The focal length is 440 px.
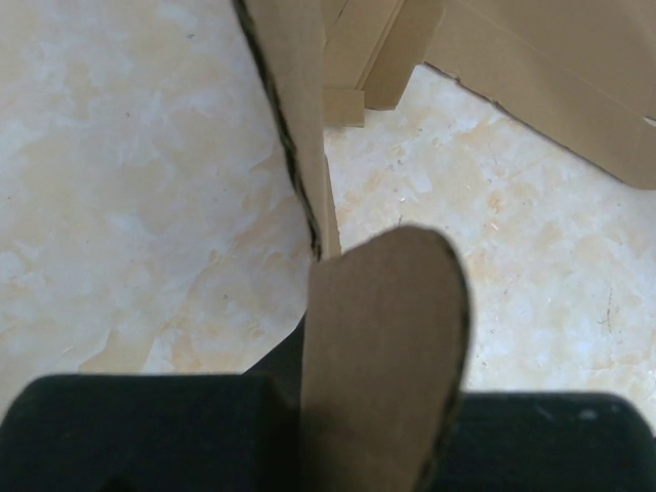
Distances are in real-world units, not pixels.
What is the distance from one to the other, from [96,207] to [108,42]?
101 millimetres

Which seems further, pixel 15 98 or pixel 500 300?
pixel 500 300

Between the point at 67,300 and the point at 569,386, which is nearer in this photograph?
the point at 67,300

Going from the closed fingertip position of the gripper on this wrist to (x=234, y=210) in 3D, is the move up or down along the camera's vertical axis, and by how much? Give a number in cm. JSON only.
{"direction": "up", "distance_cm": 4.1}

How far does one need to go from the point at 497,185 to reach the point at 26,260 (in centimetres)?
29.9

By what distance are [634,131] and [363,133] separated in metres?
0.218

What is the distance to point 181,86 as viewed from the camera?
27.3 centimetres

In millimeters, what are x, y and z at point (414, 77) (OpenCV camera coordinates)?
(60, -117, 305)

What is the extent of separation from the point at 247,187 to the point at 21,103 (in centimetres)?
13.7

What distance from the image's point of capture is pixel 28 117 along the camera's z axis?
0.254m

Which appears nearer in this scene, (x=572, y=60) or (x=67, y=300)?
(x=67, y=300)

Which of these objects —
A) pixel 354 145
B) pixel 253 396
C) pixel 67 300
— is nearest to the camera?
pixel 253 396

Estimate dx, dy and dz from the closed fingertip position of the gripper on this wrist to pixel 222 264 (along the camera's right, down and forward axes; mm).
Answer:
(-65, -8, 118)

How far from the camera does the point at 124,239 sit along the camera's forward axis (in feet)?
0.847

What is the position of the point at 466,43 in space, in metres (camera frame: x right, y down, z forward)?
(0.099, -0.145, 0.313)

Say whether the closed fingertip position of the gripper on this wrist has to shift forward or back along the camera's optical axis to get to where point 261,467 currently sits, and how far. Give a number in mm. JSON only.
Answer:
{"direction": "back", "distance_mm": 117}

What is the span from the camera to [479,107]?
1.025 feet

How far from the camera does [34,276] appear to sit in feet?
0.810

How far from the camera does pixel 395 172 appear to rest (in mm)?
295

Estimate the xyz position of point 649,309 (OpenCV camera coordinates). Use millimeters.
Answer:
(240, 47, 325)

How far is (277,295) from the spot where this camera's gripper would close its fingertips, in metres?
0.128

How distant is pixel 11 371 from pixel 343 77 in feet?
0.853

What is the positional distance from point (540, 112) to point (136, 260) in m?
0.294

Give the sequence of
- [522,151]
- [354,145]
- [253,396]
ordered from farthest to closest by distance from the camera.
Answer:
[522,151] > [354,145] > [253,396]

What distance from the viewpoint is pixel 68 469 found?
30mm

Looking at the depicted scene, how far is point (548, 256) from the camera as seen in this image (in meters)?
0.312

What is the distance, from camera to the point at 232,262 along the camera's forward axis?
0.882 feet
